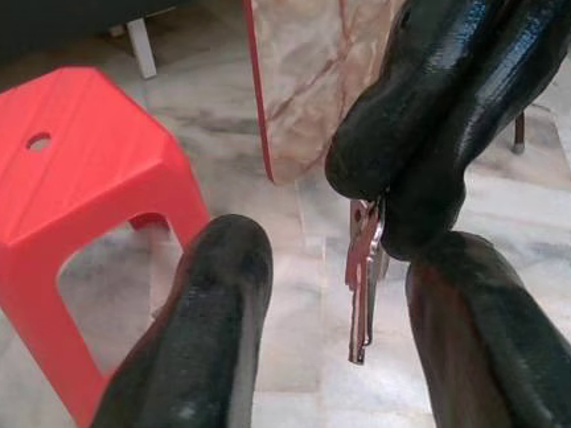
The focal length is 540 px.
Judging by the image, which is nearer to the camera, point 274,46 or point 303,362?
point 274,46

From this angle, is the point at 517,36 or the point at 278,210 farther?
the point at 278,210

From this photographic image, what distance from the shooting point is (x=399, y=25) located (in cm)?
11.0

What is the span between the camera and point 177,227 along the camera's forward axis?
2.277 ft

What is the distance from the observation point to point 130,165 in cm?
65.5

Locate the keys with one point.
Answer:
(364, 278)

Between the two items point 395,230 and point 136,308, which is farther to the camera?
point 136,308

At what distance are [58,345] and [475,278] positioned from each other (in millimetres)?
672

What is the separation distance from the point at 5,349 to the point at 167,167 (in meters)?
0.58

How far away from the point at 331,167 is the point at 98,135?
2.121 ft

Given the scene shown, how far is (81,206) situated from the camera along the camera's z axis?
614mm

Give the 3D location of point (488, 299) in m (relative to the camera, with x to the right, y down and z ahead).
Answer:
(0.028, 0.012, 0.073)

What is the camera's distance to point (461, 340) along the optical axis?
0.07m

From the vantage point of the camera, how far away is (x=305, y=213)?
1.15 m

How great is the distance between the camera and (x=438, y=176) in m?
0.10

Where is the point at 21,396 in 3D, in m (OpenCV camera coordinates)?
(-0.462, 0.321, 0.920)

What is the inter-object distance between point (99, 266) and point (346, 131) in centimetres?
107.2

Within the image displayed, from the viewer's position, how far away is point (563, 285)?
1.00m
